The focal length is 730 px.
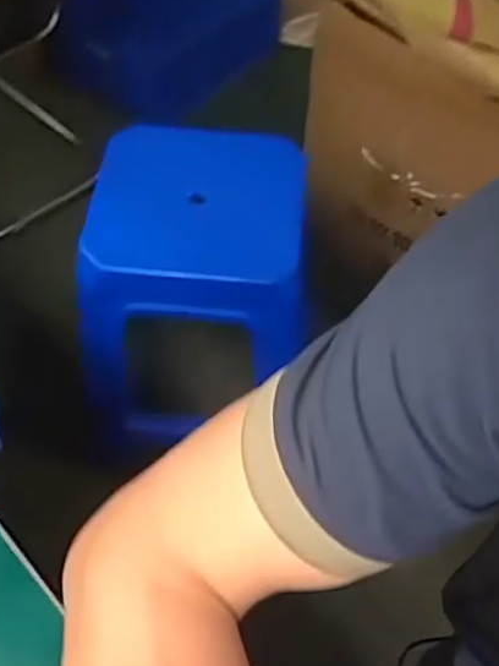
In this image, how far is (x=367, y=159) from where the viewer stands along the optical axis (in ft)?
4.000

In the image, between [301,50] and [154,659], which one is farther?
[301,50]

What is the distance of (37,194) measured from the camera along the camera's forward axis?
5.578 feet

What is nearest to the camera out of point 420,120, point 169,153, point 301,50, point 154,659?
point 154,659

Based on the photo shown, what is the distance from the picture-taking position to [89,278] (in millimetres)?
947

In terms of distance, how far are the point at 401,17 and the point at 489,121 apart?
21.2 cm

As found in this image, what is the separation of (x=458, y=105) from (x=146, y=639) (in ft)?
3.301

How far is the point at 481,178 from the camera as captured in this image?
119.9cm

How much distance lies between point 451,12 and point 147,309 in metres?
0.692

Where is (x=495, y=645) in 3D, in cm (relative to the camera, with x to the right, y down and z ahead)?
(16.9, 21.5, 48.4)

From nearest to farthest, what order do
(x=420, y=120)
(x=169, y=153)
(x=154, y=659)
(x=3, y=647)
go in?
(x=154, y=659) < (x=3, y=647) < (x=169, y=153) < (x=420, y=120)

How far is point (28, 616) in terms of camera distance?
43.8cm

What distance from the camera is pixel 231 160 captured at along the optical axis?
1.053 metres

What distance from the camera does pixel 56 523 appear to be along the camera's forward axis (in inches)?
42.60

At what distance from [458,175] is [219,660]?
3.429 ft

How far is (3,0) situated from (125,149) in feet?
1.888

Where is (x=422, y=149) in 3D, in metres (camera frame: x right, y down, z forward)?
(0.274, -0.286, 1.175)

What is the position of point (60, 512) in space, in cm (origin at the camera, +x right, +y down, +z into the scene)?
(-28.5, 27.2, 110.0)

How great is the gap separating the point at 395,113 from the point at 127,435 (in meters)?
0.635

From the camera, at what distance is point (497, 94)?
3.570 ft

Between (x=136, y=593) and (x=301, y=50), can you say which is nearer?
(x=136, y=593)

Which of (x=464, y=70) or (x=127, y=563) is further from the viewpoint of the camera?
(x=464, y=70)

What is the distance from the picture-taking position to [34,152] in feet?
5.331
